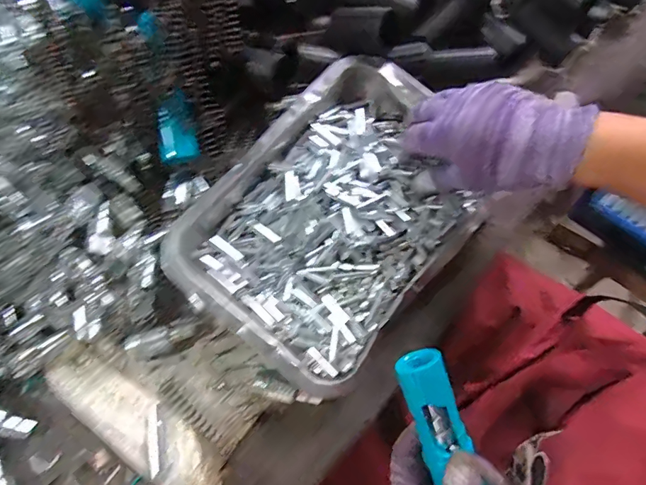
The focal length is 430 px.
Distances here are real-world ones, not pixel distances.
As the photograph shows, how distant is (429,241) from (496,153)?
8.6 cm

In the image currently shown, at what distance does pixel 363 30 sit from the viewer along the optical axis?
1.253 feet

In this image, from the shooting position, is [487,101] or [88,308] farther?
[88,308]

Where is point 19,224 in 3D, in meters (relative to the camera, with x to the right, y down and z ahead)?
(-0.248, -0.015, 0.362)

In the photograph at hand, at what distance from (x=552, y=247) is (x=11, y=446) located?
99.6 centimetres

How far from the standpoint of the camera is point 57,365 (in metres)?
0.352

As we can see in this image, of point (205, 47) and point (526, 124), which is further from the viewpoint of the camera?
point (205, 47)

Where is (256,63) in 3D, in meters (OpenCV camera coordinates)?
(-0.057, -0.156, 0.385)

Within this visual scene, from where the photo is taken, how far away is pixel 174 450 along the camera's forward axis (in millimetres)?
320

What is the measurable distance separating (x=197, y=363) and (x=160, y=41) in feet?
0.855

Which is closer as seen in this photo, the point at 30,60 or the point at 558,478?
the point at 558,478

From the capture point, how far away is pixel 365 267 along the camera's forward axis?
1.120 ft

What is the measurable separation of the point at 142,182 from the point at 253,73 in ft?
0.455

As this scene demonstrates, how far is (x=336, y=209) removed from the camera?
34.9cm

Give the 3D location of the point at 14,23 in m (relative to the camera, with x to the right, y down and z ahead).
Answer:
(-0.255, -0.181, 0.373)

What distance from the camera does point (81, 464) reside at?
322mm

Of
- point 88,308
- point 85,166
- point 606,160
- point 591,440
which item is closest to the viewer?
point 591,440

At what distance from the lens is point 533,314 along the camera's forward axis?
458 mm

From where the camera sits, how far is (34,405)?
13.82 inches

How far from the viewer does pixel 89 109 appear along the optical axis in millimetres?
376

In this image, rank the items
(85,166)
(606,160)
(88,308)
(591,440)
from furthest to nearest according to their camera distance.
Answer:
1. (85,166)
2. (88,308)
3. (606,160)
4. (591,440)

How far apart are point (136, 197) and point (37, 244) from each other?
86 millimetres

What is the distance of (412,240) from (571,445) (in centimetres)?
17.5
